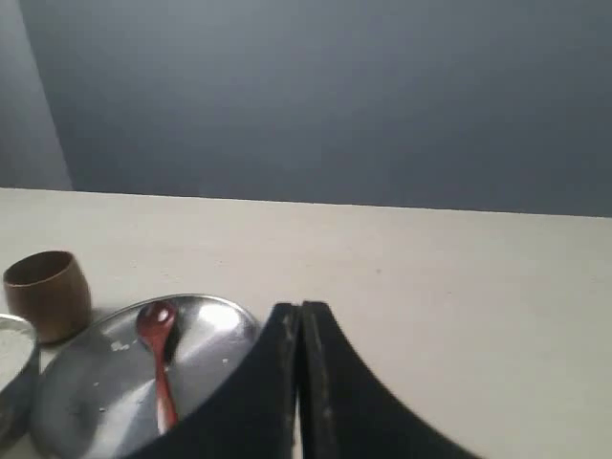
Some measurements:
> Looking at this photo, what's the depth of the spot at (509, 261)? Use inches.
about 22.5 in
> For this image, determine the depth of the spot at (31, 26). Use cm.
about 98.6 cm
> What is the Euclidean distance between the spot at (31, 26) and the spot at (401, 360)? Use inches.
about 39.4 in
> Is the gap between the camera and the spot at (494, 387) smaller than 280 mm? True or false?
false
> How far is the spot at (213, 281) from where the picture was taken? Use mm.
about 577 mm
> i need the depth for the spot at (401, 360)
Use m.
about 0.437 m
